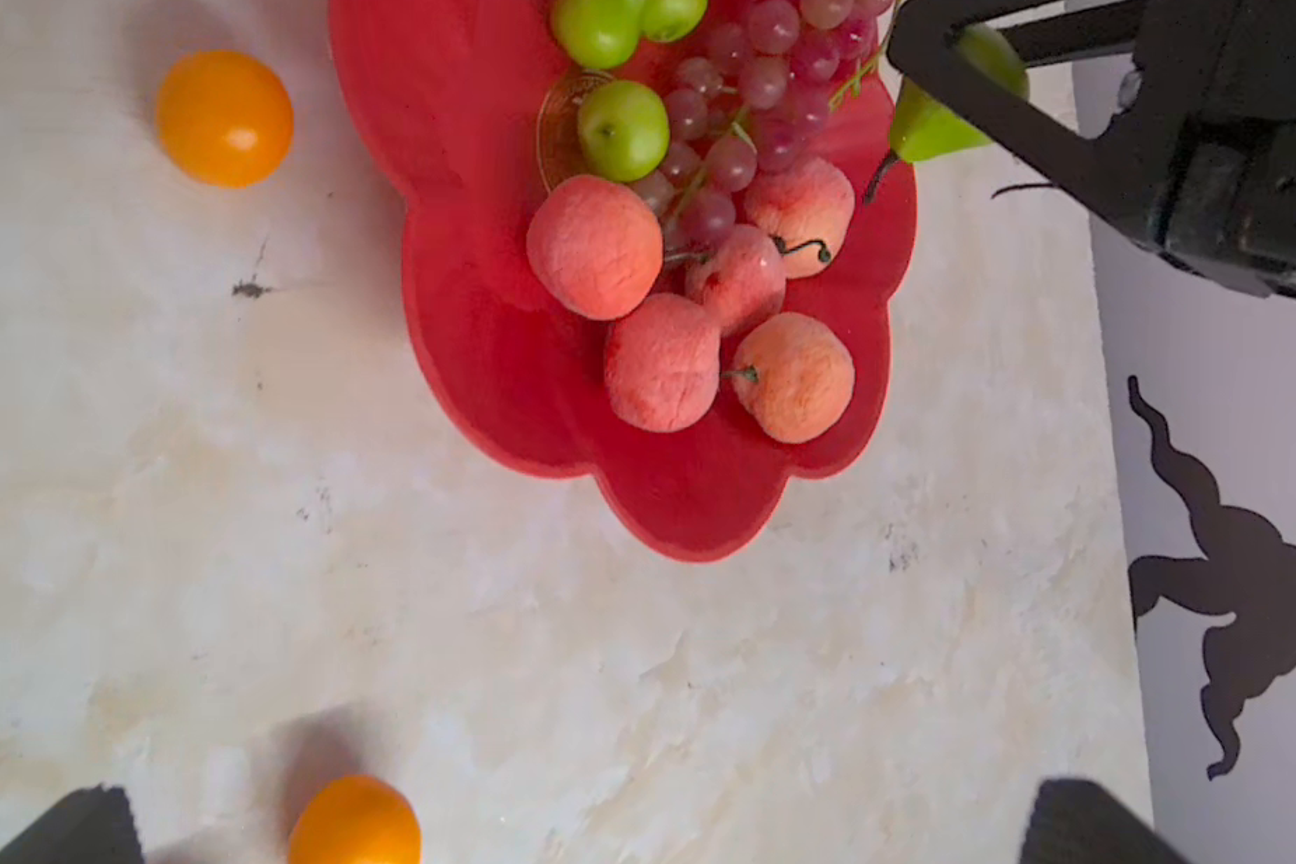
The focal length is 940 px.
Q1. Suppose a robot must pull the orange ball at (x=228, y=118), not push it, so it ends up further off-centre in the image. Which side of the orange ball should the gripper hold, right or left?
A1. left

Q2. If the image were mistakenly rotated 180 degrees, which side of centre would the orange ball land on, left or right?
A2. right

